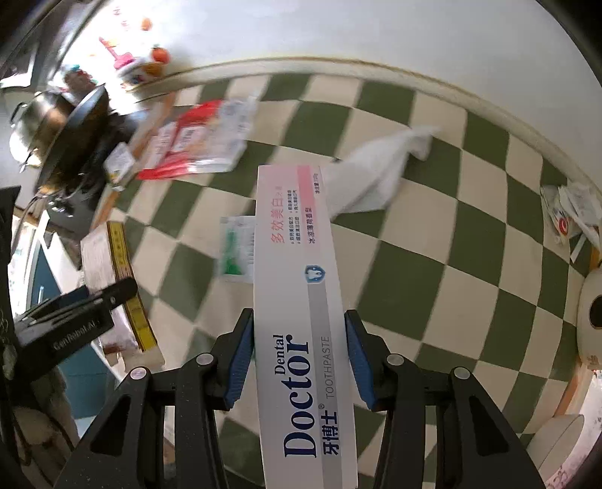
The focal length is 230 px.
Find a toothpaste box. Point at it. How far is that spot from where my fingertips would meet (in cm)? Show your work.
Where the fingertips would meet: pixel (302, 319), depth ≈ 12.9 cm
Toothpaste box: pixel (304, 372), depth ≈ 9.5 cm
Forward = object depth - fingertip depth = 9.5 - 12.9 = -3.4 cm
Right of the fingertips ≈ 0.1 cm
Down from the fingertips ≈ 1.6 cm
Total distance = √(forward² + right² + down²) = √((-3.4)² + 0.1² + 1.6²) = 3.8 cm
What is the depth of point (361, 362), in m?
0.082
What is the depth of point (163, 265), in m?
0.255
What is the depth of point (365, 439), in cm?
16.8
